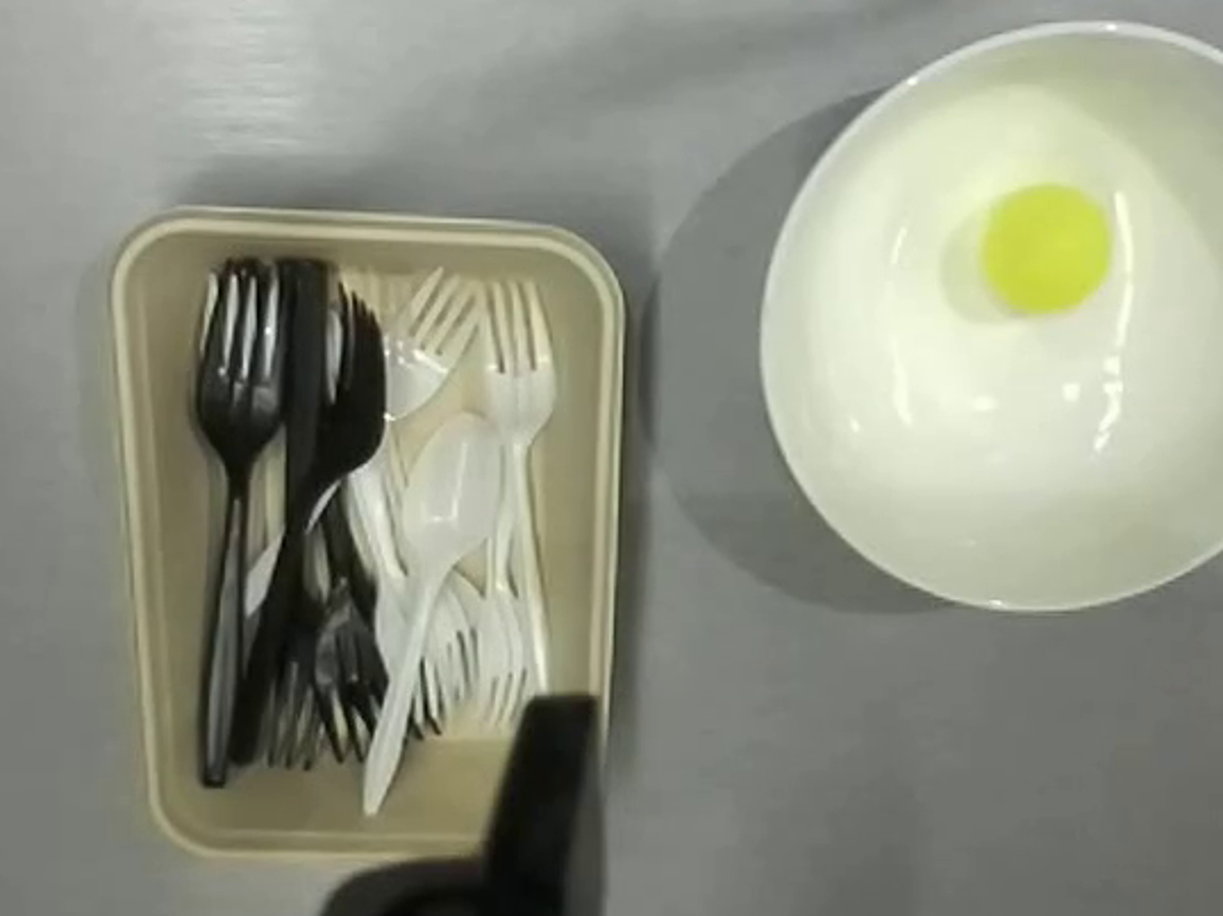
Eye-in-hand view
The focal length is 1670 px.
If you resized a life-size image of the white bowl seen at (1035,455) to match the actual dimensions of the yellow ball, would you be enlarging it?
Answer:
no
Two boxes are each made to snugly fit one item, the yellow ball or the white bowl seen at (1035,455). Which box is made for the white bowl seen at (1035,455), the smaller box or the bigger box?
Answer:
the bigger box
